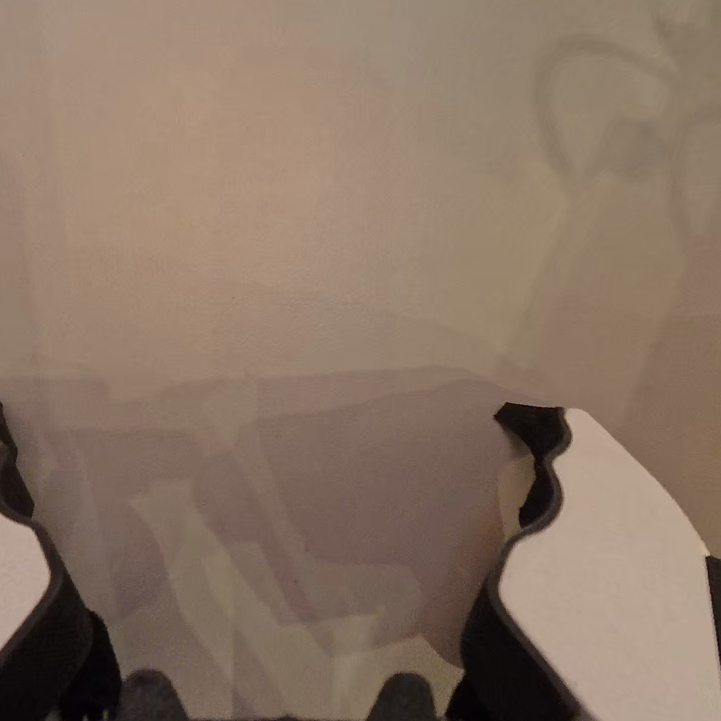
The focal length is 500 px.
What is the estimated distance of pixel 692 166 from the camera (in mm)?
170

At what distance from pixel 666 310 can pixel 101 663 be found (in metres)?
0.178

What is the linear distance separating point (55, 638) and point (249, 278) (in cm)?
10.1

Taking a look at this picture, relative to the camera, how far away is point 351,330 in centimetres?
14.0

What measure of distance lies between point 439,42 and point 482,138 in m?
0.032

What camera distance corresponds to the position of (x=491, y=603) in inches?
2.76

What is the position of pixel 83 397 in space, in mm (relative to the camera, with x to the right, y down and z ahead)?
(-74, 10, 122)

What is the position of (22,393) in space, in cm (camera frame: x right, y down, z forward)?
(-9.0, 0.9, 11.9)

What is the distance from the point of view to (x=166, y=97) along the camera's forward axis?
146mm

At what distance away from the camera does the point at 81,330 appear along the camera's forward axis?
0.126m

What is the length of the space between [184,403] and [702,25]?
7.44 inches

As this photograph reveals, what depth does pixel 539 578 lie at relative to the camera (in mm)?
75

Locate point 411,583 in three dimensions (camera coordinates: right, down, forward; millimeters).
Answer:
(12, 58, 127)

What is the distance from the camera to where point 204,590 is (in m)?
0.116

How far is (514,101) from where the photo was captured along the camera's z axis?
0.543 feet

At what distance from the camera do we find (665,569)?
8.1cm
